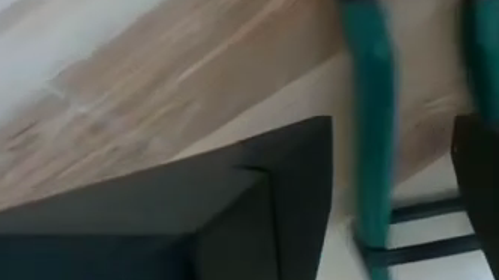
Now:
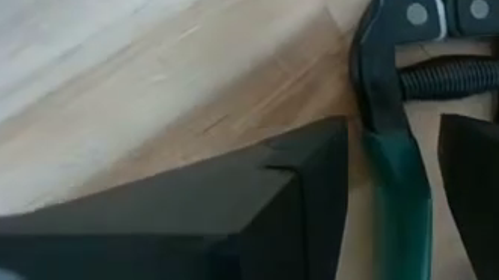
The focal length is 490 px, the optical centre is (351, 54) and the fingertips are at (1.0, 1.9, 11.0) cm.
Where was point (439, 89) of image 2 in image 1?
out of view
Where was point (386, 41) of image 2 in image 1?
out of view
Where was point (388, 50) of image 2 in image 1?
out of view
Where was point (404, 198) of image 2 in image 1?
[378, 74]
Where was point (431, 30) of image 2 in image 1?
out of view
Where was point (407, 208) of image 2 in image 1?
[380, 83]
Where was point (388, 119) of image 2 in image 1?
out of view
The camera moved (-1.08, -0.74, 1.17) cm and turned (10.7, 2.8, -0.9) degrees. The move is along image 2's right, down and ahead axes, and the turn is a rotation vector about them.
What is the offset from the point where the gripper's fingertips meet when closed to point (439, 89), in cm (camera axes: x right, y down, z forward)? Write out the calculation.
Same point in image 1: out of view, so can't triangulate
Estimated depth ~ 10.8 cm
Right of the camera = (x - centre x) * depth / focal length = (439 - 351) * 10.8 / 490 = 1.9 cm
Down from the camera = (y - centre y) * depth / focal length = (89 - 54) * 10.8 / 490 = 0.8 cm
From the fingertips = (right, down, depth) - fingertips = (1.9, 0.8, 10.8) - (1.0, 1.9, 11.0) = (0.9, -1.1, -0.2) cm
Between the fingers? maybe
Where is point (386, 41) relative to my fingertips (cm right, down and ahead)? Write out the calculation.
Same point in image 1: out of view, so can't triangulate
Estimated depth ~ 10.5 cm
Right of the camera = (x - centre x) * depth / focal length = (386 - 351) * 10.5 / 490 = 0.8 cm
Down from the camera = (y - centre y) * depth / focal length = (41 - 54) * 10.5 / 490 = -0.3 cm
From the fingertips = (right, down, depth) - fingertips = (0.8, -0.3, 10.5) - (1.0, 1.9, 11.0) = (-0.2, -2.2, -0.5) cm
Between the fingers? no
